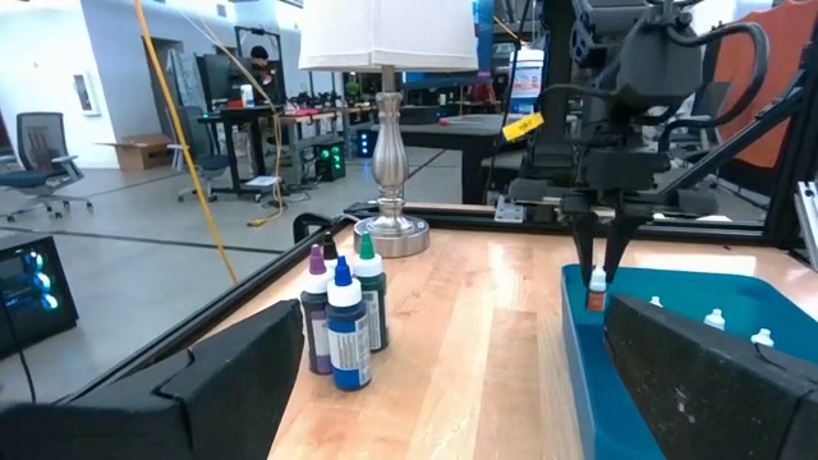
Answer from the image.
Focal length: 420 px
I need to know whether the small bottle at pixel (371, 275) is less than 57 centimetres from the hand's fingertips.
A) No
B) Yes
B)

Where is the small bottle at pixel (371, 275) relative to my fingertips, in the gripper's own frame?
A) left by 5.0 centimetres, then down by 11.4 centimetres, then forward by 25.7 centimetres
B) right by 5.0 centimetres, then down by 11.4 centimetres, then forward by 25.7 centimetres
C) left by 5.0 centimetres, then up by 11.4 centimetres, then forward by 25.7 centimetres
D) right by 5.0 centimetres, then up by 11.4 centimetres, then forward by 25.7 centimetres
A)

